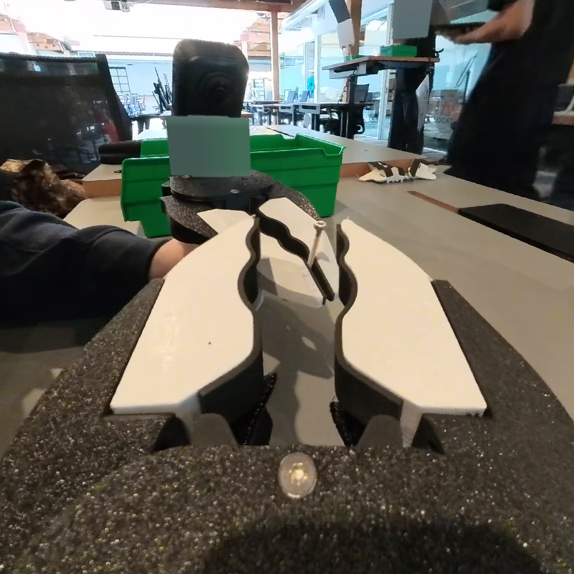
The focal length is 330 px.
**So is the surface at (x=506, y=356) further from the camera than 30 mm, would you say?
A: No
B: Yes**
B

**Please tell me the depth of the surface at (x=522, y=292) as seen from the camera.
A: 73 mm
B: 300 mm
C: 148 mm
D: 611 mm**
B

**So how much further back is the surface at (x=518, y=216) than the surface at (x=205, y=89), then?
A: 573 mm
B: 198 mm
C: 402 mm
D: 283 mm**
D

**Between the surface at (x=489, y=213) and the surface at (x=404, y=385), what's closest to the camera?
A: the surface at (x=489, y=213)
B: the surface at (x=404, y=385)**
B

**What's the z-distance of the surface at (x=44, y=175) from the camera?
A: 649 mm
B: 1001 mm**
B

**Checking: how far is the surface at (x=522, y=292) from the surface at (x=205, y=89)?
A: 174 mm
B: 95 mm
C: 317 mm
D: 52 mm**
C

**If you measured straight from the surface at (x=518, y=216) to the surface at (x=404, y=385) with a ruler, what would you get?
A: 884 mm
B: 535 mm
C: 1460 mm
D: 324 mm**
B

